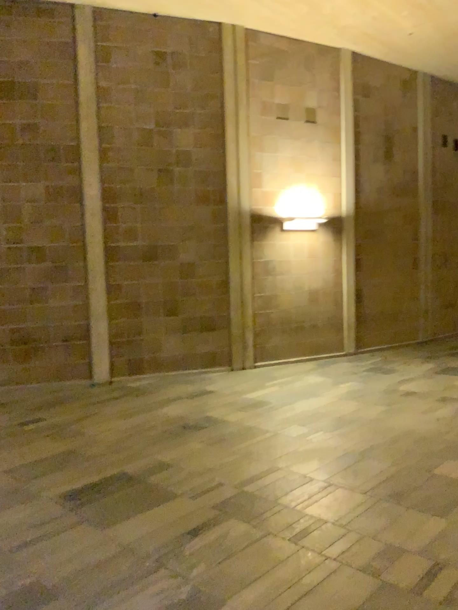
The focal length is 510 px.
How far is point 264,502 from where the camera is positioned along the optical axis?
3.12m

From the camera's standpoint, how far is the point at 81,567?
250 centimetres

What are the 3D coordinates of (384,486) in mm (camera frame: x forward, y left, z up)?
(3287, -1007, -1214)

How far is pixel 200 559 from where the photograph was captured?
2.53m

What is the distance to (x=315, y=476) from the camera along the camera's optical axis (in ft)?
11.4

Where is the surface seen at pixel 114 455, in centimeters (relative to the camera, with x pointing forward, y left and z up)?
(398, 89, -123)

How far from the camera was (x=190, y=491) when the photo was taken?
3318mm

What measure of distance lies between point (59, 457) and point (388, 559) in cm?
255

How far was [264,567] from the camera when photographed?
245 centimetres

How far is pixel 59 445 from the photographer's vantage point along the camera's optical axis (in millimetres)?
4203

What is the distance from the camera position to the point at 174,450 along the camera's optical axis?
13.3 feet

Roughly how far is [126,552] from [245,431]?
1.97 meters

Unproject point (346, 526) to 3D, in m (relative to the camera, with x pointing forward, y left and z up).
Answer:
(2.80, -0.65, -1.26)

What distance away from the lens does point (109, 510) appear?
3.08 meters
